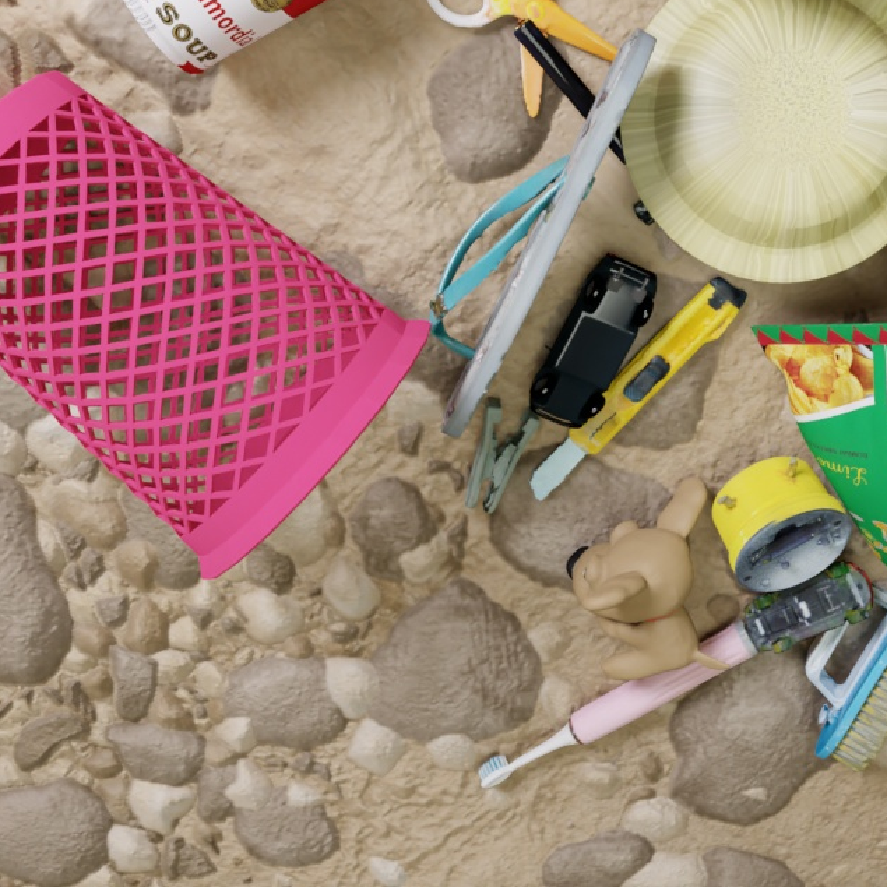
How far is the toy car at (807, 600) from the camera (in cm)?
88.5
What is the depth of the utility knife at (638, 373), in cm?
81.9
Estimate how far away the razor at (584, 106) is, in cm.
73.2
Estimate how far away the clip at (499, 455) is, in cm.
81.9
